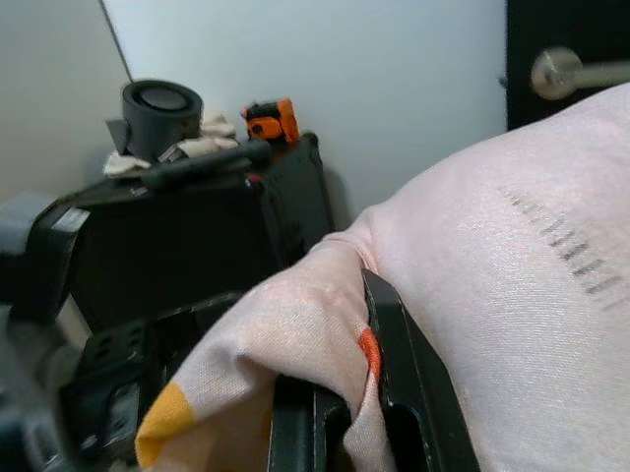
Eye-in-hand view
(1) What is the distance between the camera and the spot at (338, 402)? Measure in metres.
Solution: 0.064
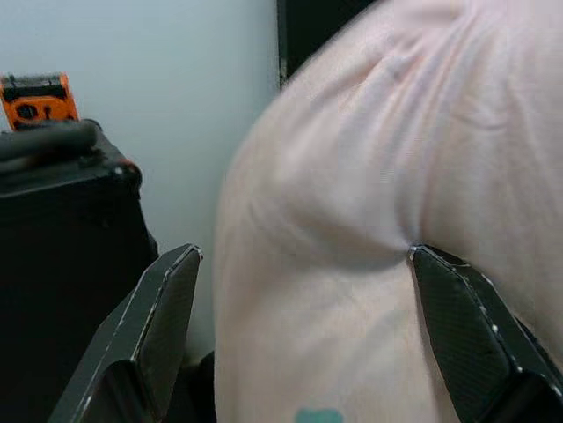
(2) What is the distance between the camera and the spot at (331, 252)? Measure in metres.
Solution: 0.115
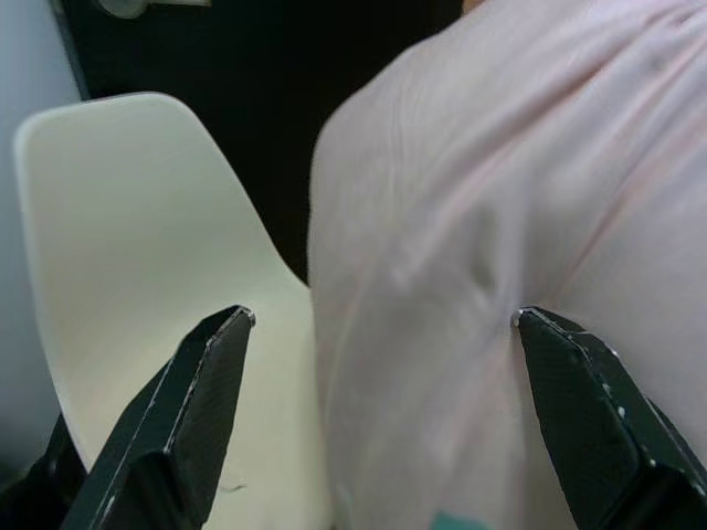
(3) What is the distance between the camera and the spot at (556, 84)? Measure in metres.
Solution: 0.108
